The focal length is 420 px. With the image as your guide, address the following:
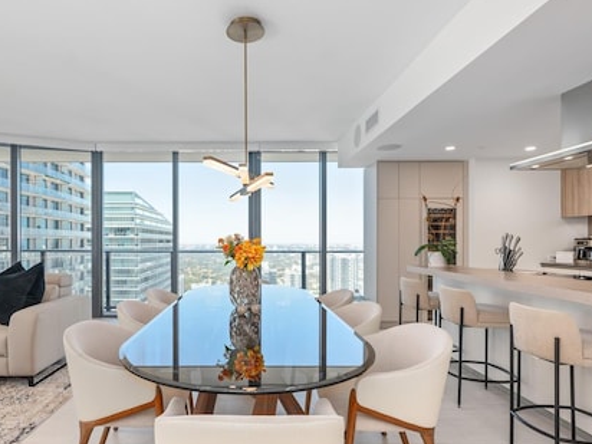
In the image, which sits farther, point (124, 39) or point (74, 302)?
point (74, 302)

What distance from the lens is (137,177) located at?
19.5 feet

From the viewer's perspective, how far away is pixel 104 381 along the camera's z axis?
5.19ft

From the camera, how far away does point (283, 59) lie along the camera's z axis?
3.31m

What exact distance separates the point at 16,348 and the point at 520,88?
13.6 feet

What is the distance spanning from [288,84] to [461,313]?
7.76 ft

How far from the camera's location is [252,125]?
5.15 m

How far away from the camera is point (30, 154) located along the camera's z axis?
560 cm

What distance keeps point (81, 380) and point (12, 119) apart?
4.31 m

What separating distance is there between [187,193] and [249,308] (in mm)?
3902

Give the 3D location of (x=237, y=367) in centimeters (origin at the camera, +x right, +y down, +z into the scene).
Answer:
(-21, 52, 145)

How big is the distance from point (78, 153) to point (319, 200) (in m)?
3.57

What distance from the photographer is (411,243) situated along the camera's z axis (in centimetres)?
572

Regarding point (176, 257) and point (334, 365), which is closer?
point (334, 365)

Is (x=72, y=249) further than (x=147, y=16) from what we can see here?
Yes

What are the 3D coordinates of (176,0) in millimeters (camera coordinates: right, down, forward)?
(-712, -1284, 2467)

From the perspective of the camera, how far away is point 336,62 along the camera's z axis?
341 centimetres

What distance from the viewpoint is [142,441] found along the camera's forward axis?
2.25 metres

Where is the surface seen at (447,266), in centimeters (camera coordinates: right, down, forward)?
(147, 46, 434)

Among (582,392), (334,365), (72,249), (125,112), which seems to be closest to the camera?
(334,365)

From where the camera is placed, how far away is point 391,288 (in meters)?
5.67

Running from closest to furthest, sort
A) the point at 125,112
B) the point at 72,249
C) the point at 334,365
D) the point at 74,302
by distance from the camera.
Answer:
1. the point at 334,365
2. the point at 74,302
3. the point at 125,112
4. the point at 72,249

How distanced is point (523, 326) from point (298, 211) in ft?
13.3
